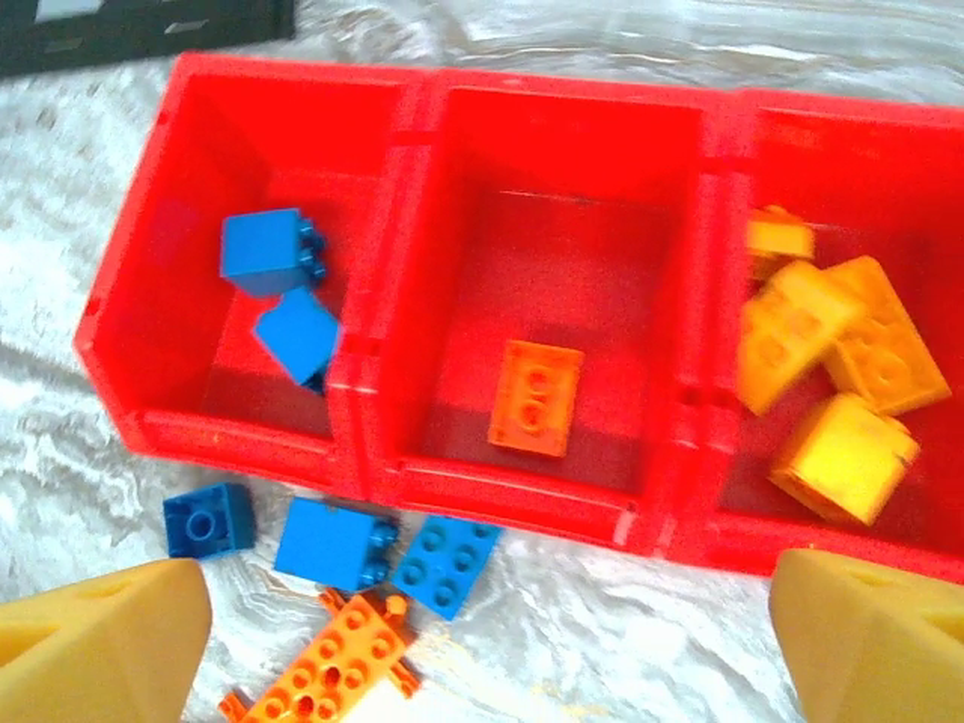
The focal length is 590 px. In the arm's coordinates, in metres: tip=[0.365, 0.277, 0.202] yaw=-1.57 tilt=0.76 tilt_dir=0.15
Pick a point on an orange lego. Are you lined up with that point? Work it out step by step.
Orange lego: at (539, 375)
Spot straight below the gripper: (548, 562)
Offset right in the picture ≈ 0.002 m
Offset up in the picture ≈ 0.080 m
Picture right, in the arm's axes = (cos(yaw), sin(yaw)) = (cos(-1.57), sin(-1.57)) = (0.001, -1.000)
Picture up, in the arm's axes = (-sin(yaw), cos(yaw)) = (1.000, 0.001)
Move = offset right × picture right + offset up × picture up = 0.002 × (0.001, -1.000) + 0.080 × (1.000, 0.001) = (0.080, -0.002) m
Target = tip + move = (0.365, 0.277) + (0.080, -0.002) = (0.445, 0.275) m
Length of the move = √(0.080² + (-0.002)²) = 0.080 m
Lined up (within 0.02 m)? 0.080 ≥ 0.02, so no
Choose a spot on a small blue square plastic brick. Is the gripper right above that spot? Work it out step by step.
Small blue square plastic brick: at (449, 550)
Spot straight below the gripper: (548, 562)
Offset right in the picture ≈ -0.040 m
Offset up in the picture ≈ 0.006 m
Picture right, in the arm's axes = (cos(yaw), sin(yaw)) = (cos(-1.57), sin(-1.57)) = (0.001, -1.000)
Picture up, in the arm's axes = (-sin(yaw), cos(yaw)) = (1.000, 0.001)
Move = offset right × picture right + offset up × picture up = -0.040 × (0.001, -1.000) + 0.006 × (1.000, 0.001) = (0.006, 0.040) m
Target = tip + move = (0.365, 0.277) + (0.006, 0.040) = (0.371, 0.317) m
Length of the move = √(0.006² + 0.040²) = 0.040 m
Lined up (within 0.02 m)? 0.040 ≥ 0.02, so no
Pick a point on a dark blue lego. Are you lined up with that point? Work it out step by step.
Dark blue lego: at (273, 247)
Spot straight below the gripper: (548, 562)
Offset right in the picture ≈ -0.122 m
Offset up in the picture ≈ 0.147 m
Picture right, in the arm's axes = (cos(yaw), sin(yaw)) = (cos(-1.57), sin(-1.57)) = (0.001, -1.000)
Picture up, in the arm's axes = (-sin(yaw), cos(yaw)) = (1.000, 0.001)
Move = offset right × picture right + offset up × picture up = -0.122 × (0.001, -1.000) + 0.147 × (1.000, 0.001) = (0.147, 0.122) m
Target = tip + move = (0.365, 0.277) + (0.147, 0.122) = (0.512, 0.399) m
Length of the move = √(0.147² + 0.122²) = 0.191 m
Lined up (within 0.02 m)? 0.191 ≥ 0.02, so no
